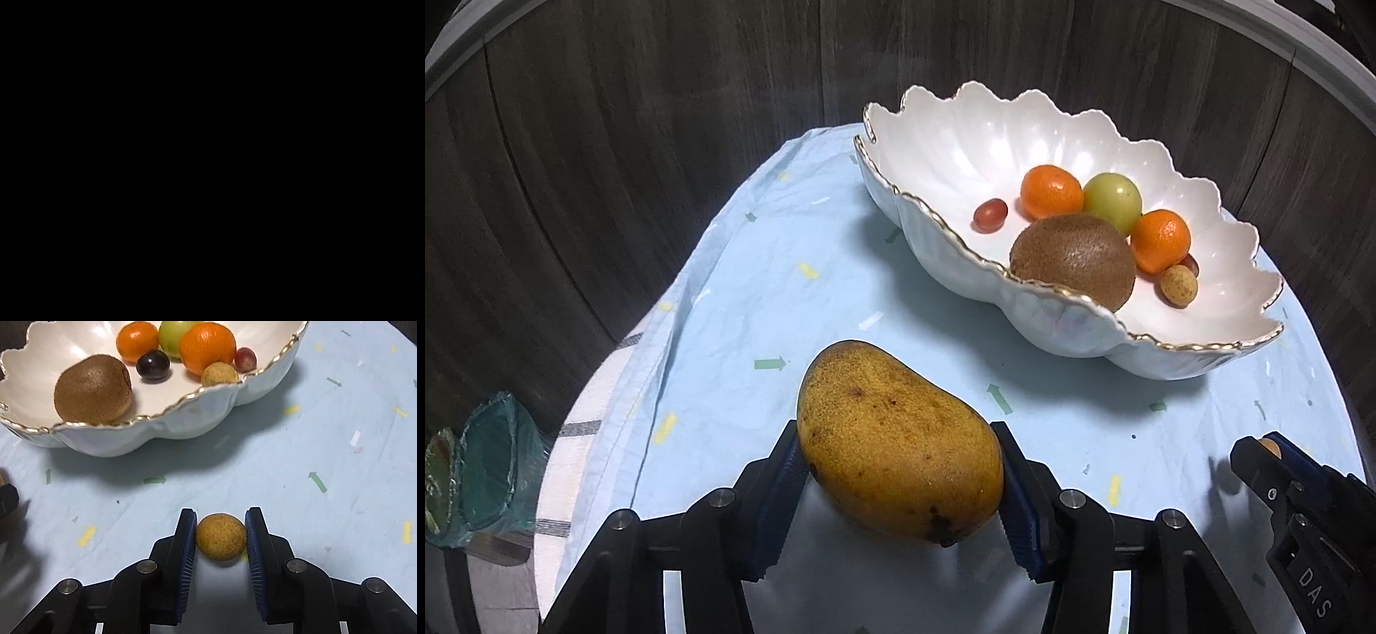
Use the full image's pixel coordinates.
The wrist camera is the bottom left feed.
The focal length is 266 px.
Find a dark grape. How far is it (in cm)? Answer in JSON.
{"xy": [153, 365], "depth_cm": 20.9}
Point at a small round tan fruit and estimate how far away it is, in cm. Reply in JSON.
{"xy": [220, 536], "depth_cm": 10.5}
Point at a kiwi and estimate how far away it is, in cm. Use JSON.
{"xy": [94, 396], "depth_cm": 16.0}
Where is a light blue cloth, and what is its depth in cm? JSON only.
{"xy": [367, 430], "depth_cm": 17.6}
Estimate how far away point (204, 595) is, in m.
0.116
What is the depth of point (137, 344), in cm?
22.7
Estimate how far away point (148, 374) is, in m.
0.212
